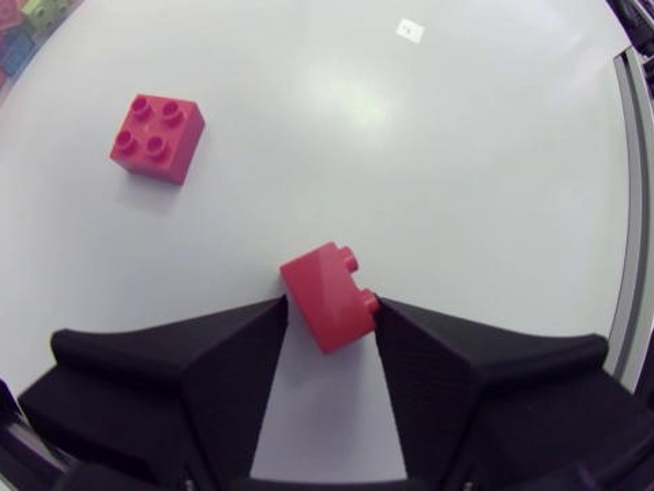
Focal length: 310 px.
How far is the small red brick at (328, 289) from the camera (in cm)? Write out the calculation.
Physical size ≈ 3.2 cm
Edges: (309, 252), (356, 340)
Apparent size = √((356 − 309)² + (340 − 252)²) = 100 px
Distance from the camera = focal length × physical size ÷ apparent size = 310 × 3.2 ÷ 100 = 9.9 cm
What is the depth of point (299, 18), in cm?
14.9
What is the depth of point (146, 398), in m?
0.04
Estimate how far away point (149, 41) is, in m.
0.14
